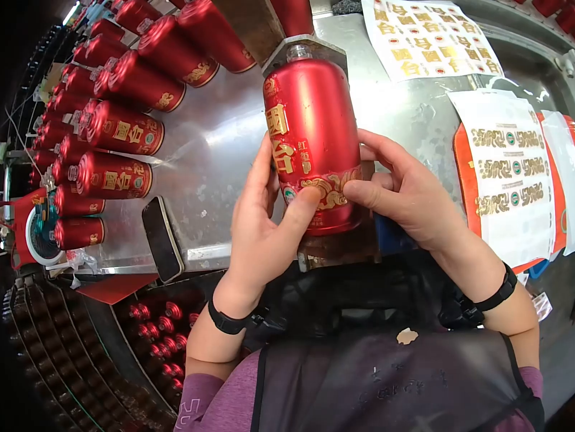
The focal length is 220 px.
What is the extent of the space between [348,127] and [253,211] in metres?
0.114

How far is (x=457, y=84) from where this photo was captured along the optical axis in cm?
22.7

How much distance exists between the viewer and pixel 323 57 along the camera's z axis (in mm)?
198

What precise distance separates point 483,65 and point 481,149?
19.3 cm

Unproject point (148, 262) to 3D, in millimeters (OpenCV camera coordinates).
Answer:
(-302, 96, 398)

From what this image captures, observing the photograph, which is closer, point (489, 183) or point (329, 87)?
point (329, 87)

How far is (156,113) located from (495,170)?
657 millimetres

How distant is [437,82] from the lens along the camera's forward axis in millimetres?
240

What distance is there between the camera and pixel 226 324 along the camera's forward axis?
0.237 meters

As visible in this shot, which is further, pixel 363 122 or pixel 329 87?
pixel 363 122

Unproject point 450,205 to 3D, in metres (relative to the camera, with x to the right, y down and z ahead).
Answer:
(0.141, -0.009, 0.155)

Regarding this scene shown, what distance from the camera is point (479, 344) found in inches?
4.96

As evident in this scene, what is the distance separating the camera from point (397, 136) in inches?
10.43

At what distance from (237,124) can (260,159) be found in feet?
0.545

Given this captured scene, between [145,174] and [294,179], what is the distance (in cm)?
34.8

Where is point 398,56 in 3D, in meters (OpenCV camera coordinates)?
(0.165, -0.261, 0.254)

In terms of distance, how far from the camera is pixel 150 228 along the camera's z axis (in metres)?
0.381

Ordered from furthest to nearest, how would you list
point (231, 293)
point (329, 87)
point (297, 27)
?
point (297, 27), point (231, 293), point (329, 87)

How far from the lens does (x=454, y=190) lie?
24.3 centimetres

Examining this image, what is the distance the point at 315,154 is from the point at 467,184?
224 mm

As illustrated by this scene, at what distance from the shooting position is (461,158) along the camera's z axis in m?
0.230

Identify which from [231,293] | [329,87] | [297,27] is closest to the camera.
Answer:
[329,87]

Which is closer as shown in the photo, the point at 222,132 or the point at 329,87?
the point at 329,87
